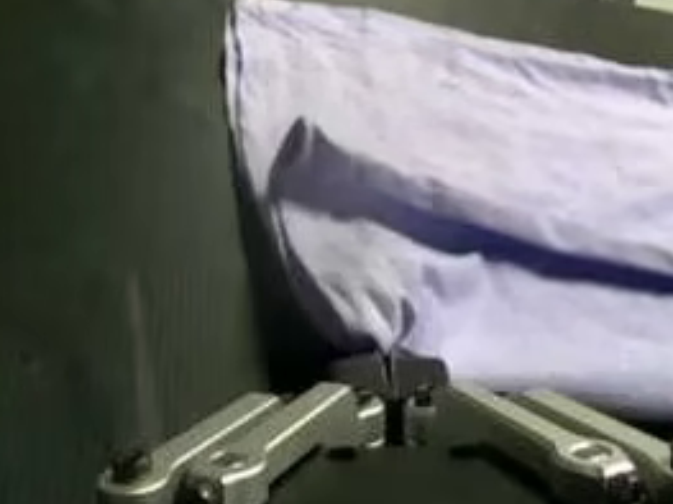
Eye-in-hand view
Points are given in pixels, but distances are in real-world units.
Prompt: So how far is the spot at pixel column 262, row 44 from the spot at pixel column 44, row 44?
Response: Looks like 100 millimeters.

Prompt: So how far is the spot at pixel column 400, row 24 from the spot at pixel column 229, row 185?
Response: Looks like 196 millimeters.

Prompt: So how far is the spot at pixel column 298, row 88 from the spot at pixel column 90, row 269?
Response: Looks like 154 millimeters.

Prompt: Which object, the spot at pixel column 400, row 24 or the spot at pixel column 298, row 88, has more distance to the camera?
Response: It's the spot at pixel column 400, row 24.

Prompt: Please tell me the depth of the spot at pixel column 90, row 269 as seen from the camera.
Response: 257 millimeters, roughly.

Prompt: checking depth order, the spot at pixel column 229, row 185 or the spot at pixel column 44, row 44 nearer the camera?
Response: Should be the spot at pixel column 229, row 185.

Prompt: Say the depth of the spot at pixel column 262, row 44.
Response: I'd say 401 millimeters.

